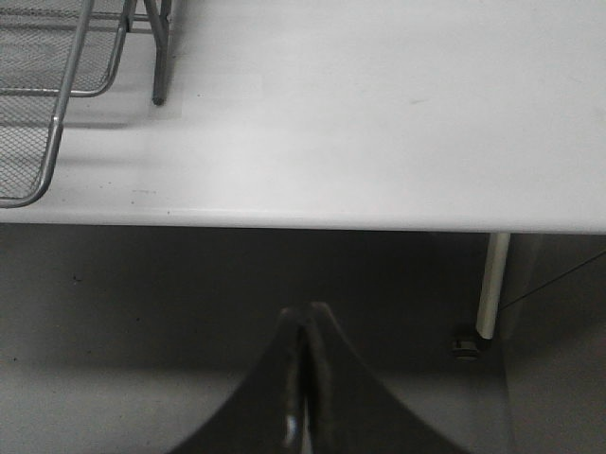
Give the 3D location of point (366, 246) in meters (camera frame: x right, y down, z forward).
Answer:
(0.168, 0.076, 1.166)

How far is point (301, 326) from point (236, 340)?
1.024 meters

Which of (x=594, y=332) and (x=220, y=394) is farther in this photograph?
(x=220, y=394)

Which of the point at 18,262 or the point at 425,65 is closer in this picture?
the point at 425,65

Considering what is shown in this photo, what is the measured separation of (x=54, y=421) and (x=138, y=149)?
33.87 inches

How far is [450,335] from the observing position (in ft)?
3.560

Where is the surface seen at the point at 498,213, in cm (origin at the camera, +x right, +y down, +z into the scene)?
(16.9, -0.2, 39.9)

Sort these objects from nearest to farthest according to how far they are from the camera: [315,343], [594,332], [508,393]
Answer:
[315,343] → [594,332] → [508,393]

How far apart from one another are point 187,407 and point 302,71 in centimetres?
83.3

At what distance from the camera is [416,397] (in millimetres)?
1035

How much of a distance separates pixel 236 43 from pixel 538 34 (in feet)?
1.007

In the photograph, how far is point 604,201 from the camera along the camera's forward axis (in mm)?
405

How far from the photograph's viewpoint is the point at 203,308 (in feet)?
3.615

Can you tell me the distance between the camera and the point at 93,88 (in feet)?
1.273

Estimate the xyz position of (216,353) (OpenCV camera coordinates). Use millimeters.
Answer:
(-191, 313, 1066)

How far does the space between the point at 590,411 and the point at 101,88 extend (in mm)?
707

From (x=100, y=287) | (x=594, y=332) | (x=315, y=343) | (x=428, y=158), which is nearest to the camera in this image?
(x=315, y=343)

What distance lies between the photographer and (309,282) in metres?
1.130

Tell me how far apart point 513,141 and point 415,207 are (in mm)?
117

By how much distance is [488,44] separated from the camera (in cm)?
47.3

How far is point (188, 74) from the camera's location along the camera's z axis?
1.481 ft

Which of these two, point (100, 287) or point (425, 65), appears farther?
point (100, 287)

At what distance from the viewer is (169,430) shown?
1.003 meters
